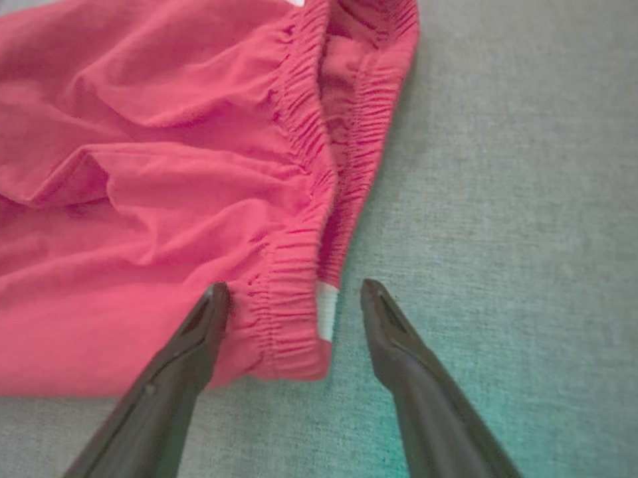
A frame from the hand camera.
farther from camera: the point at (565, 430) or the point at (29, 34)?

the point at (29, 34)

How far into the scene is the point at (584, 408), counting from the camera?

approx. 4.0 inches

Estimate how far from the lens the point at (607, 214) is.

approx. 4.9 inches

